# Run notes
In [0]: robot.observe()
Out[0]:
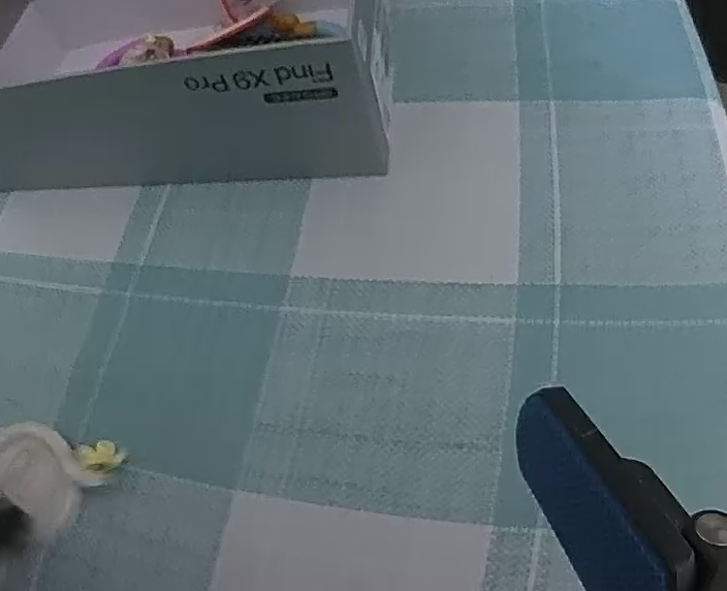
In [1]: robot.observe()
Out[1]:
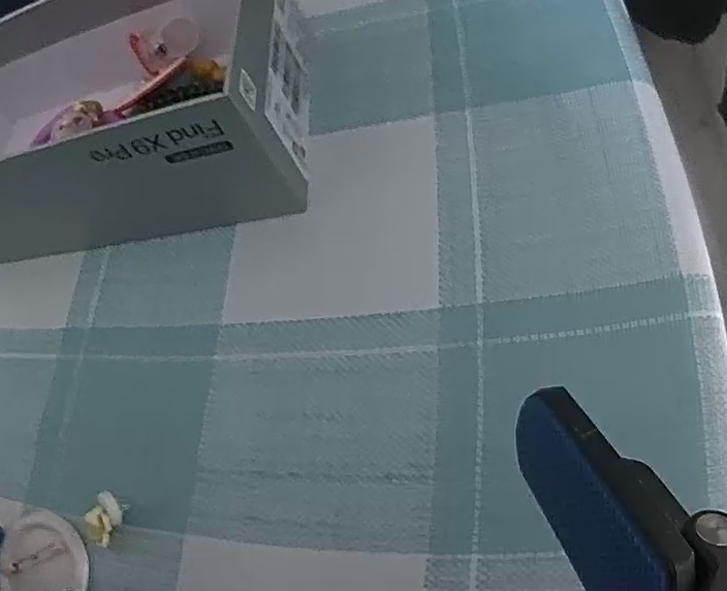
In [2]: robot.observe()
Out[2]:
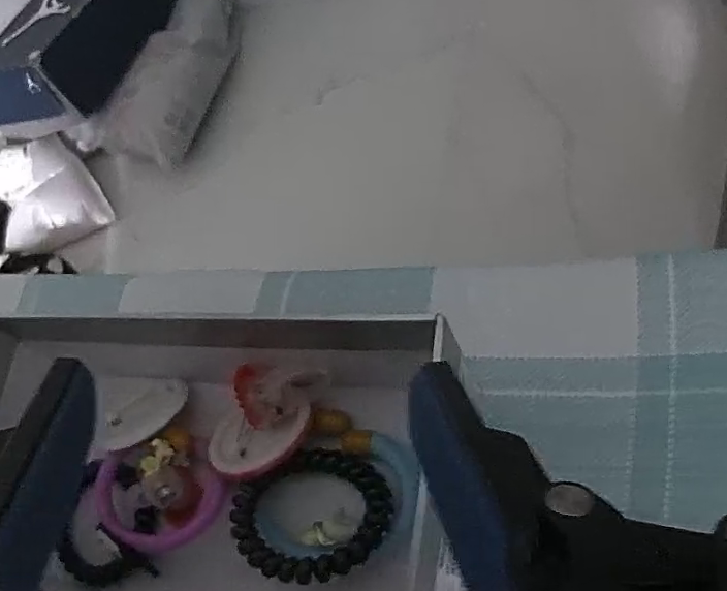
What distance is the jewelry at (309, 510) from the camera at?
8.0 in.
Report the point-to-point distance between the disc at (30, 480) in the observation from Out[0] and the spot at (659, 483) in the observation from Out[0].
7.3 in.
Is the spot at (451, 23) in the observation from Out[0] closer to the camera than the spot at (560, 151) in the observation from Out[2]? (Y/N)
Y.
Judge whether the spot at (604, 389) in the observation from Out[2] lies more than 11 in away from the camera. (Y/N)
N.
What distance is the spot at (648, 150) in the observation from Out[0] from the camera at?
7.9 in.
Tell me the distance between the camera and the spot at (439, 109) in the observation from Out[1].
8.8 in.
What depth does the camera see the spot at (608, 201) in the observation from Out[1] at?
7.3 in.
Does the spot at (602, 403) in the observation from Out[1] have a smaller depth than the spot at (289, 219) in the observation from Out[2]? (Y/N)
Y.
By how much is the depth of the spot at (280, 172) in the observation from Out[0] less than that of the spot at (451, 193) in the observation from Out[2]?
21.7 in.
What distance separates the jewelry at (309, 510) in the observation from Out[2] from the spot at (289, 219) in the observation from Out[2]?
25.9 in.
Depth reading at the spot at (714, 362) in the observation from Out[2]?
7.3 in.
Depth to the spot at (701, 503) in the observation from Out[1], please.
5.6 in.
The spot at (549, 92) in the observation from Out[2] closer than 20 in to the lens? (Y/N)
N.
